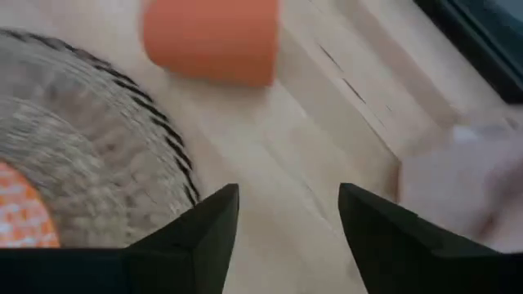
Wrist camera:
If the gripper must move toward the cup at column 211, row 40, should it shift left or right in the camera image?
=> left
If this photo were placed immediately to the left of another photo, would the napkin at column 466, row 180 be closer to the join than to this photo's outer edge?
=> yes
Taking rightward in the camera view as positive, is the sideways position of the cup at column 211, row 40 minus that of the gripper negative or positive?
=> negative
